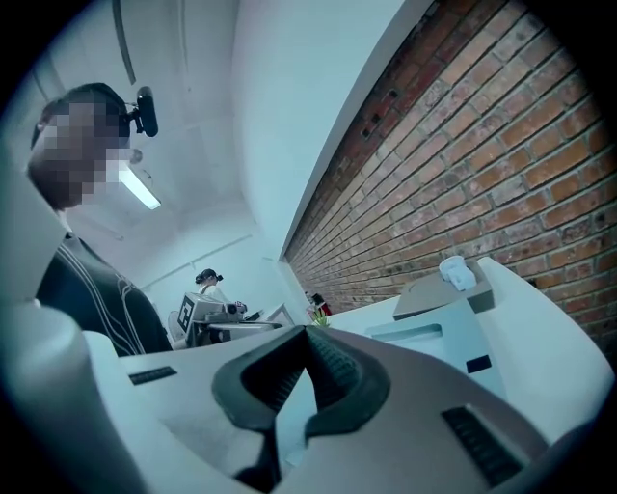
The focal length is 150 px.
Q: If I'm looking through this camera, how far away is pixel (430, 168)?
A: ~35.7 centimetres
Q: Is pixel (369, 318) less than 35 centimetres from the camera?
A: no
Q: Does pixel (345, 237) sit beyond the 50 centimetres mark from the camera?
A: yes
